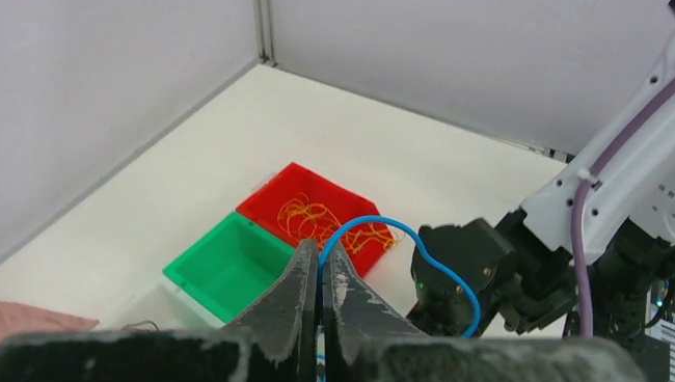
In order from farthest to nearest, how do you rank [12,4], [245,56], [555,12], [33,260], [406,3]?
[245,56]
[406,3]
[555,12]
[33,260]
[12,4]

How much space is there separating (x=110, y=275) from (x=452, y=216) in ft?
1.636

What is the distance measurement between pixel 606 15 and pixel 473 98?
25.9cm

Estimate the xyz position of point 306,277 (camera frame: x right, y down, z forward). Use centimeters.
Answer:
(-0.7, 2.0, 10.5)

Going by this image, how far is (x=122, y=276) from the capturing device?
602mm

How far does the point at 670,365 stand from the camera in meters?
0.534

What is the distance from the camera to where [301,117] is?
0.856 m

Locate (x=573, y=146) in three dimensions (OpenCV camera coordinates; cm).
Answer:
(44.3, -8.3, 85.0)

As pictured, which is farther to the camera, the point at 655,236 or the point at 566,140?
the point at 566,140

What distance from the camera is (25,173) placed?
62.7cm

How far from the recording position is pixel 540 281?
1.143 feet

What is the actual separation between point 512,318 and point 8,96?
25.39 inches

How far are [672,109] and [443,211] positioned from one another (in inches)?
16.16

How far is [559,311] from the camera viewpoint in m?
0.358

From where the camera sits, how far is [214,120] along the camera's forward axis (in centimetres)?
84.6

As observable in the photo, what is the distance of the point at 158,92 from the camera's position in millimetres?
799

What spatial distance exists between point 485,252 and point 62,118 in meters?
0.629

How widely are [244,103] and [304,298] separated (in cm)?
83.4

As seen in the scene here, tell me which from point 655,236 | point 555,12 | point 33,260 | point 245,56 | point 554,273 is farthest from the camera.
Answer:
point 245,56

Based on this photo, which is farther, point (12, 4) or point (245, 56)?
point (245, 56)

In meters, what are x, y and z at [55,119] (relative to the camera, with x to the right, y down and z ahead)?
(-0.411, -0.104, 0.640)

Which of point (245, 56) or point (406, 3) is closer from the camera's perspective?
point (406, 3)

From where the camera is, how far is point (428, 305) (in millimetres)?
322
